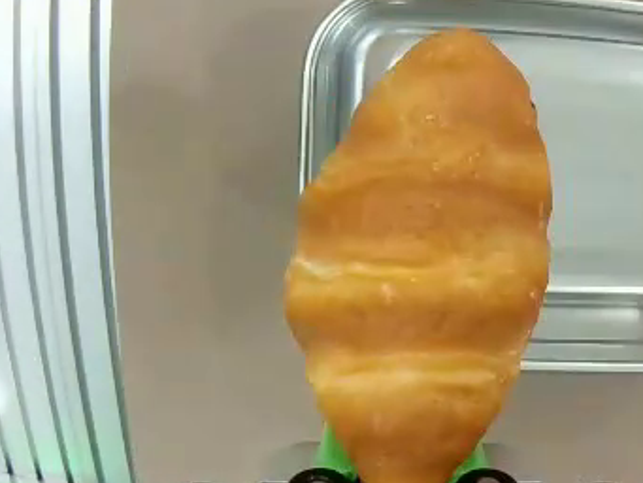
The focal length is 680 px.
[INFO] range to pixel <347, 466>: 12 cm
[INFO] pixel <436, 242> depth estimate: 11 cm
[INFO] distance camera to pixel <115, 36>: 27 cm
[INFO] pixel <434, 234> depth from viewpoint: 11 cm
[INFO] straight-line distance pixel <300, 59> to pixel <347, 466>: 18 cm
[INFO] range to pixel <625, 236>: 26 cm
